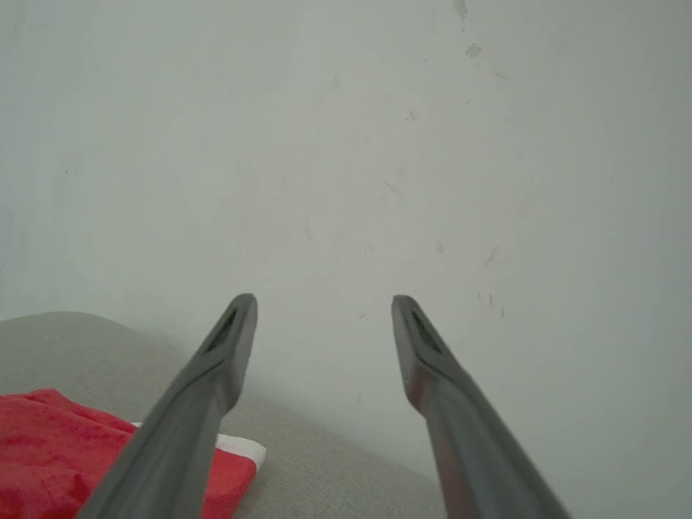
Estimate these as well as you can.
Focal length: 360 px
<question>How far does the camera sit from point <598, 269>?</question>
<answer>0.416 meters</answer>
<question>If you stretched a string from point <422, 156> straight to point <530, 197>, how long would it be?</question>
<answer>0.140 meters</answer>
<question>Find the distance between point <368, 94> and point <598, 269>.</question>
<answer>0.358 meters</answer>
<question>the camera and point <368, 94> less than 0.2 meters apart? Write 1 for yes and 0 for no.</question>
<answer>0</answer>
